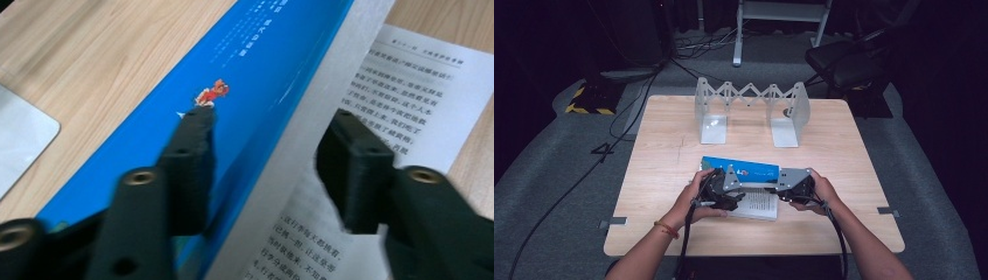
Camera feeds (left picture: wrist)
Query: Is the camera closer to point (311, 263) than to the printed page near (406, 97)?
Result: yes
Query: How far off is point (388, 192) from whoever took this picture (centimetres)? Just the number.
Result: 7.7
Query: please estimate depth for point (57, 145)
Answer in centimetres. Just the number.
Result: 23.3
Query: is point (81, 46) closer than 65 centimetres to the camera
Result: yes
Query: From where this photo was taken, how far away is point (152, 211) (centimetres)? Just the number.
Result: 6.4
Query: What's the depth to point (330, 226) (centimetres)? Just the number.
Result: 15.5
